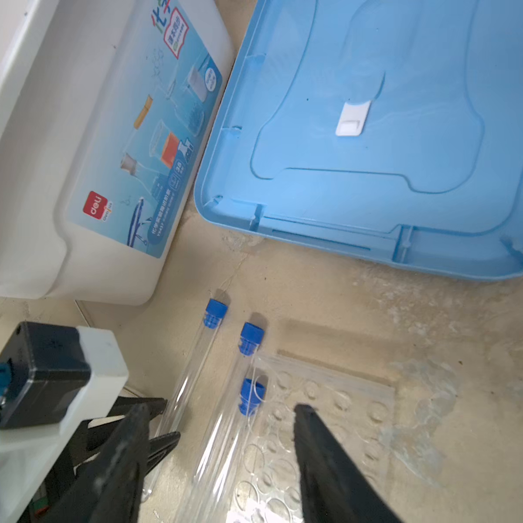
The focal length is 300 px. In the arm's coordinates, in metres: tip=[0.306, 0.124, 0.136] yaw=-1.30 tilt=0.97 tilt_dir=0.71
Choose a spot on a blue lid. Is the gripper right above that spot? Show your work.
Blue lid: pixel (468, 93)
Going straight down, the gripper lands at: (318, 403)
Gap right in the picture ≈ 0.117 m
Gap up in the picture ≈ 0.169 m
Picture right, in the arm's axes = (cos(yaw), sin(yaw)) = (cos(-1.30), sin(-1.30)) = (0.267, -0.964)
Picture up, in the arm's axes = (-sin(yaw), cos(yaw)) = (0.964, 0.267)
Move = gap right · picture right + gap up · picture up = 0.117 · (0.267, -0.964) + 0.169 · (0.964, 0.267) = (0.194, -0.068) m
Target = tip + move = (0.306, 0.124) + (0.194, -0.068) = (0.500, 0.056) m
Distance to move = √(0.194² + (-0.068)²) = 0.206 m
Lined up (within 0.02 m)? 0.206 ≥ 0.02, so no
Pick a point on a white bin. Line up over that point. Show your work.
White bin: pixel (50, 147)
Going straight down, the gripper lands at: (318, 403)
Gap right in the picture ≈ -0.103 m
Gap up in the picture ≈ 0.133 m
Picture right, in the arm's axes = (cos(yaw), sin(yaw)) = (cos(-1.30), sin(-1.30)) = (0.267, -0.964)
Picture up, in the arm's axes = (-sin(yaw), cos(yaw)) = (0.964, 0.267)
Move = gap right · picture right + gap up · picture up = -0.103 · (0.267, -0.964) + 0.133 · (0.964, 0.267) = (0.101, 0.135) m
Target = tip + move = (0.306, 0.124) + (0.101, 0.135) = (0.407, 0.259) m
Distance to move = √(0.101² + 0.135²) = 0.169 m
Already lined up (within 0.02 m)? 0.169 ≥ 0.02, so no
